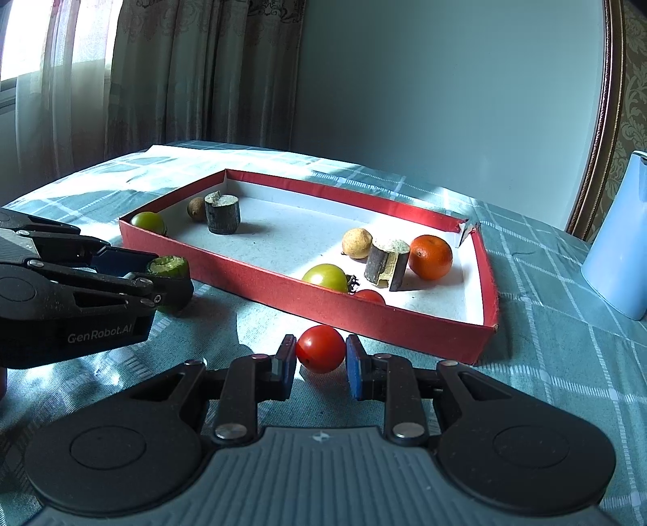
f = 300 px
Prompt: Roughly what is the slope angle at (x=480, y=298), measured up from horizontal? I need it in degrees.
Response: ~78 degrees

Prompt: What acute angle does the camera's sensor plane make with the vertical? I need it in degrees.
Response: ~32 degrees

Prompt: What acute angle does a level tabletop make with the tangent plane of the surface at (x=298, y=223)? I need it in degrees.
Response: ~1 degree

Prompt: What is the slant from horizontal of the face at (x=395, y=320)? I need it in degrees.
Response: ~82 degrees

